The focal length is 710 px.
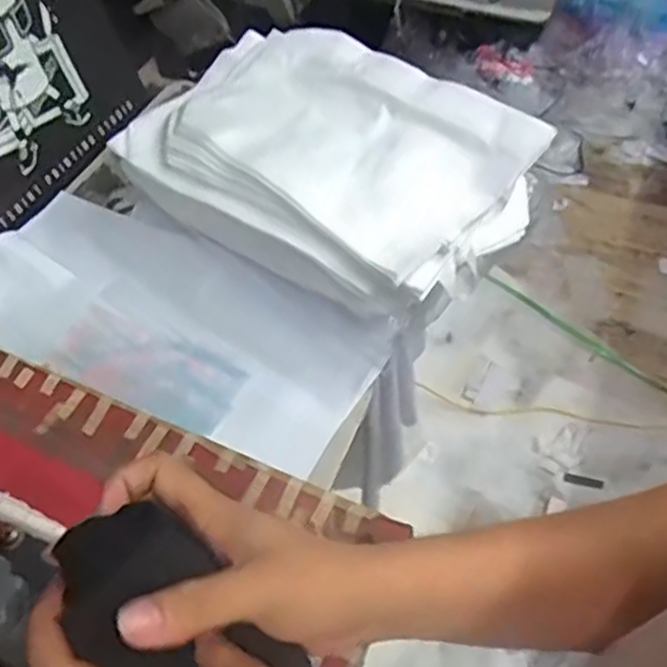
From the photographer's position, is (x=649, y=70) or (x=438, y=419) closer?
(x=438, y=419)

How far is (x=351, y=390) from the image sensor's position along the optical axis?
835 mm

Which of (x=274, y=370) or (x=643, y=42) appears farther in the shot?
(x=643, y=42)

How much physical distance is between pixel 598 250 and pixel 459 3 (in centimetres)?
90.4

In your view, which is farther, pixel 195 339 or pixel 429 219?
pixel 195 339

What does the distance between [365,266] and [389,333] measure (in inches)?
3.78

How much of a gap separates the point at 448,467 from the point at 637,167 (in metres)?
1.22

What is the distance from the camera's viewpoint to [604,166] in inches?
89.00

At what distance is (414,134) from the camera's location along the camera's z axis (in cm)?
89.7

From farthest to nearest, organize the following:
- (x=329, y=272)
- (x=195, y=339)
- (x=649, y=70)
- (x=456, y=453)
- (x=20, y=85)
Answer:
(x=649, y=70)
(x=456, y=453)
(x=20, y=85)
(x=195, y=339)
(x=329, y=272)

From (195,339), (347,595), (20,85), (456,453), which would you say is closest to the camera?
(347,595)

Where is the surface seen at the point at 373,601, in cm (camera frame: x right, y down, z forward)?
(1.8, 12.1, 32.1)

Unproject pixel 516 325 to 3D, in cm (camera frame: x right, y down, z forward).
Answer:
(48.3, -2.1, 187.4)

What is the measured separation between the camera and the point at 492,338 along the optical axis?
1.88 m

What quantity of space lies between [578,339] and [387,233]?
1.21m

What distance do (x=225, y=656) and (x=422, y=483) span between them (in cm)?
131.7

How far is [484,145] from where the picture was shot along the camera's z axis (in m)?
0.88

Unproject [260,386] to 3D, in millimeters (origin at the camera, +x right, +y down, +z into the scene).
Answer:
(-88, 64, 858)

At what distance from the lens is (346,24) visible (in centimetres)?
153.7

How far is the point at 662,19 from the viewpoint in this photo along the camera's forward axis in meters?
2.34

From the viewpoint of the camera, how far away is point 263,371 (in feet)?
2.86

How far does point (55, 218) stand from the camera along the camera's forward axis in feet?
3.29

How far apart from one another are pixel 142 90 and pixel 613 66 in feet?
5.40
